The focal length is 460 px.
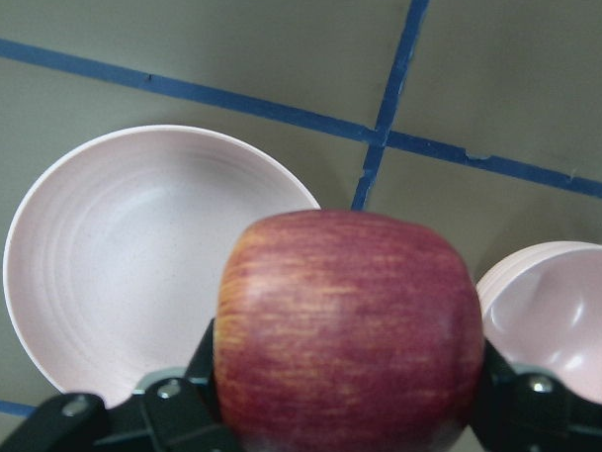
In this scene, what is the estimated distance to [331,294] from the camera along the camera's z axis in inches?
4.78

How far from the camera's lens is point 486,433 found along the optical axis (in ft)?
0.268

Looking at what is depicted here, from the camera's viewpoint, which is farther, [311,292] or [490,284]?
[490,284]

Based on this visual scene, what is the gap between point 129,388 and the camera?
0.302m

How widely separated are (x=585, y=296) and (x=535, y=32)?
170 mm

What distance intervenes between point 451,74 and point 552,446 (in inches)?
9.07

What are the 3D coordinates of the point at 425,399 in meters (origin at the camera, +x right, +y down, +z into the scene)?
(0.029, 0.041, 0.108)

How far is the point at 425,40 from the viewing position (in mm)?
263

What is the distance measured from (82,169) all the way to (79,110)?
3.8cm

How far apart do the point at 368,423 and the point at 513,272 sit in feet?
0.595

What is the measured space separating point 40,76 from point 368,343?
24.9 centimetres

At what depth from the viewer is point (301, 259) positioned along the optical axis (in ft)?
0.428

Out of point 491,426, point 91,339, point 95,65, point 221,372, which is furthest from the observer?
point 91,339

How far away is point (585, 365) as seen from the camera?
1.006 ft

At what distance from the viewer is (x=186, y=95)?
26.7cm

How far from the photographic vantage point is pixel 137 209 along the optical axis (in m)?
0.279

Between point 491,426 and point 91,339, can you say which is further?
point 91,339

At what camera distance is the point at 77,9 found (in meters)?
0.252

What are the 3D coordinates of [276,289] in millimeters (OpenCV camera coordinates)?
(-7, 17, 128)

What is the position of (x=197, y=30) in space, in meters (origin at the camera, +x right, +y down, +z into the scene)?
(-0.058, -0.109, 0.257)

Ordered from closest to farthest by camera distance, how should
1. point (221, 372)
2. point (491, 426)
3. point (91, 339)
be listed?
point (491, 426), point (221, 372), point (91, 339)

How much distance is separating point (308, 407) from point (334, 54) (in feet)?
0.690

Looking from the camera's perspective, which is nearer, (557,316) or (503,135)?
(503,135)
